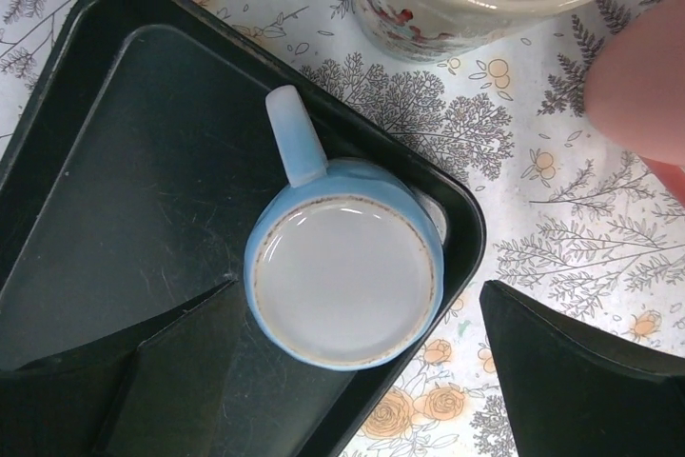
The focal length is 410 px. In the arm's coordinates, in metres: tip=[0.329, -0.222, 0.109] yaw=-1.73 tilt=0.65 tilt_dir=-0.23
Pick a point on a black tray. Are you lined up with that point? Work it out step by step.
Black tray: at (138, 181)
Spot straight below the gripper: (364, 276)
Error right in the picture ≈ -0.126 m
Error up in the picture ≈ 0.028 m
Picture right, in the arm's axes = (cos(yaw), sin(yaw)) = (cos(-1.73), sin(-1.73)) = (-0.159, -0.987)
Picture up, in the arm's axes = (-sin(yaw), cos(yaw)) = (0.987, -0.159)
Move = error right × picture right + error up × picture up = -0.126 × (-0.159, -0.987) + 0.028 × (0.987, -0.159) = (0.048, 0.120) m
New position = tip + move = (0.329, -0.222) + (0.048, 0.120) = (0.377, -0.102) m
Distance to move = √(0.048² + 0.120²) = 0.129 m
Lined up (within 0.02 m)? 0.129 ≥ 0.02, so no
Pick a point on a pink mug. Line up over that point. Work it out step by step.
Pink mug: at (678, 85)
Spot straight below the gripper: (364, 276)
Error right in the picture ≈ 0.117 m
Error up in the picture ≈ 0.072 m
Picture right, in the arm's axes = (cos(yaw), sin(yaw)) = (cos(-1.73), sin(-1.73)) = (-0.159, -0.987)
Picture up, in the arm's axes = (-sin(yaw), cos(yaw)) = (0.987, -0.159)
Move = error right × picture right + error up × picture up = 0.117 × (-0.159, -0.987) + 0.072 × (0.987, -0.159) = (0.052, -0.127) m
New position = tip + move = (0.329, -0.222) + (0.052, -0.127) = (0.381, -0.349) m
Distance to move = √(0.052² + (-0.127)²) = 0.137 m
Lined up before the move (within 0.02 m)? 0.137 ≥ 0.02, so no
